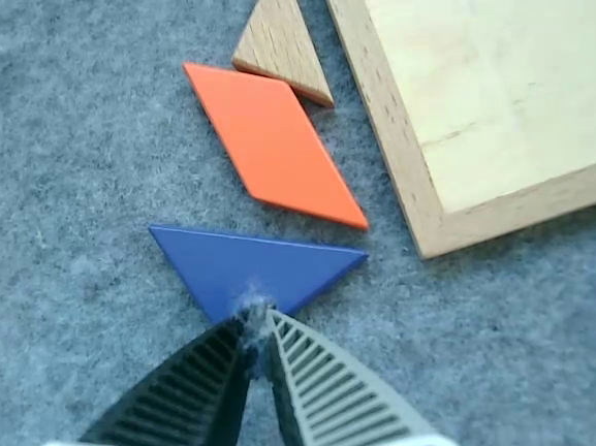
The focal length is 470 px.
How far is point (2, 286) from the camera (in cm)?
15.9
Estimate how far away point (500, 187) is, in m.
0.127
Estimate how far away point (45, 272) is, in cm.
15.6
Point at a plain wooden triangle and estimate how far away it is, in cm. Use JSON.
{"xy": [276, 49], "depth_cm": 13.8}
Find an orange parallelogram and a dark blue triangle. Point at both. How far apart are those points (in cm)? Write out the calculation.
Orange parallelogram: pixel (285, 167), depth ≈ 13.4 cm
Dark blue triangle: pixel (230, 273), depth ≈ 13.4 cm
Offset in the image plane ≈ 3.4 cm
Depth offset = 13.4 − 13.4 = 0.0 cm
Distance = √(offset in the image plane² + depth offset²) = √(3.4² + 0.0²) = 3.4 cm
